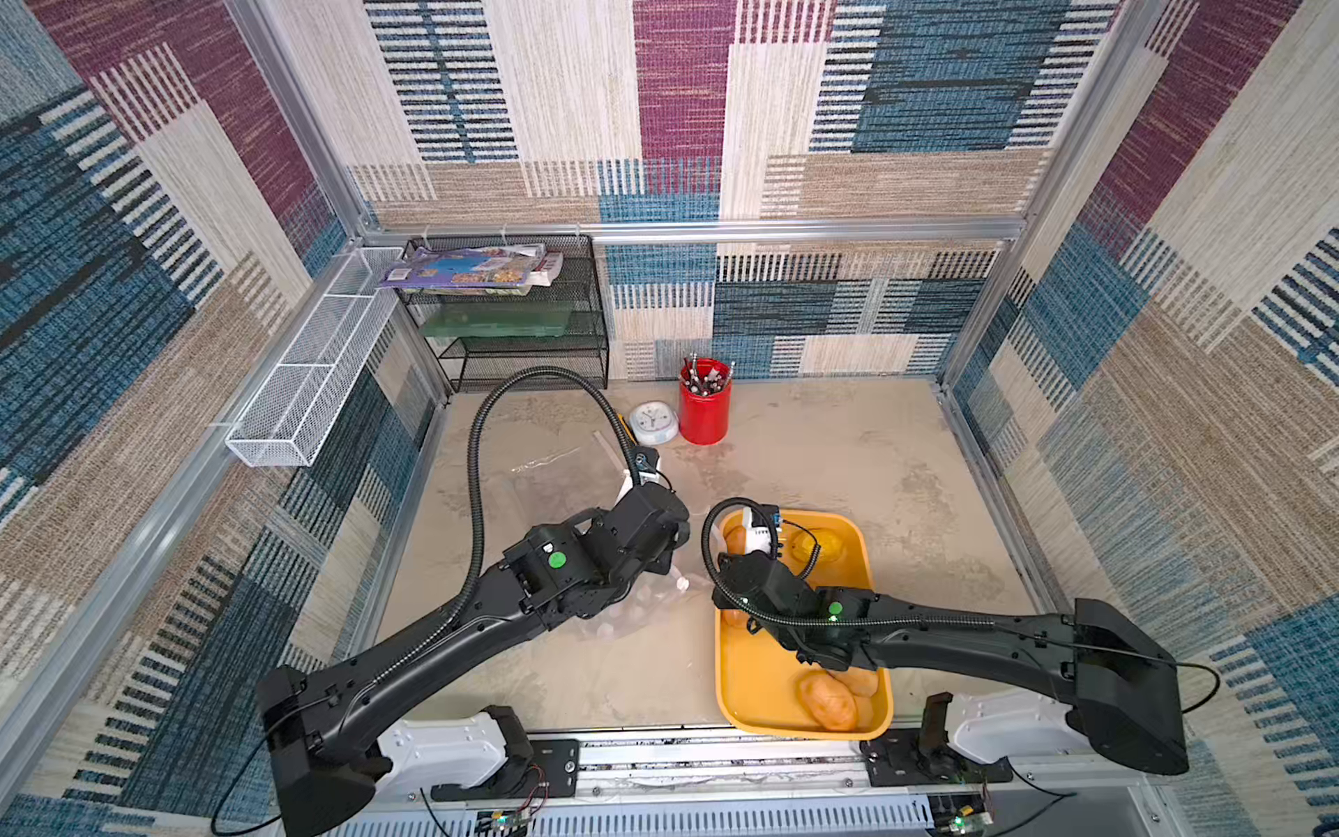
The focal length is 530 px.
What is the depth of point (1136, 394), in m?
0.761
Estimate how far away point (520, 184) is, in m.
0.895
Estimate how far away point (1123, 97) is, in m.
0.778
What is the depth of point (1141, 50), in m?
0.739
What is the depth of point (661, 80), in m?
0.780
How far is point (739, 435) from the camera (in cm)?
115.2
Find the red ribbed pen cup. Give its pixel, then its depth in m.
(704, 411), 1.105 m
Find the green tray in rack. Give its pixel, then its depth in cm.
(470, 318), 100.1 cm
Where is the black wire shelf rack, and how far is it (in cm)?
(507, 313), 105.8 cm
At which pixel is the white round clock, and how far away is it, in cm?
(651, 423), 111.6 cm
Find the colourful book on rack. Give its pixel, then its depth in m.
(493, 268), 0.833 m
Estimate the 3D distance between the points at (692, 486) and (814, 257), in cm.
51.4
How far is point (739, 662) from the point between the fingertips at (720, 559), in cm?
17.3
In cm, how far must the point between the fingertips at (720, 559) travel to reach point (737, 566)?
19.1
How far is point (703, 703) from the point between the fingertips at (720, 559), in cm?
21.8
